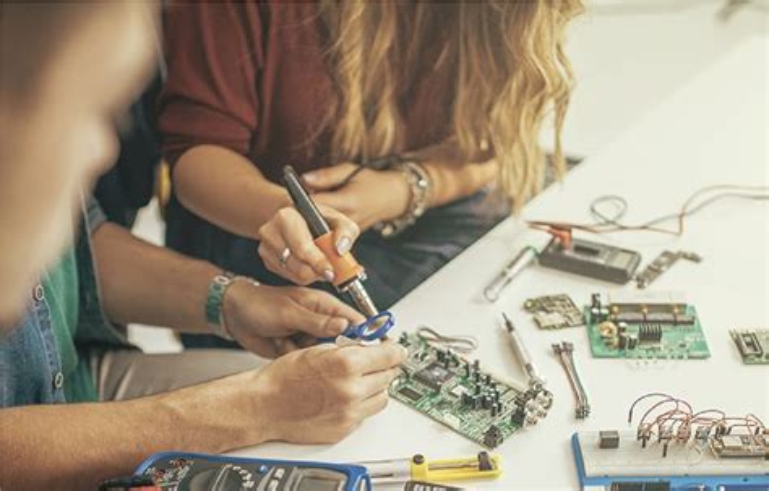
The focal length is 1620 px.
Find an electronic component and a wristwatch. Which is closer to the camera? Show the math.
Electronic component: pixel (464, 394), depth ≈ 149.2 cm
Wristwatch: pixel (416, 198), depth ≈ 185.3 cm
Depths: 149.2 < 185.3
Answer: electronic component
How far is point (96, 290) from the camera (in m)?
1.74
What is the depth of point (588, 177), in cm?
184.8
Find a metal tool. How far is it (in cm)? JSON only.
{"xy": [326, 245], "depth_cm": 156.1}
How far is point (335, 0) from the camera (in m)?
1.80
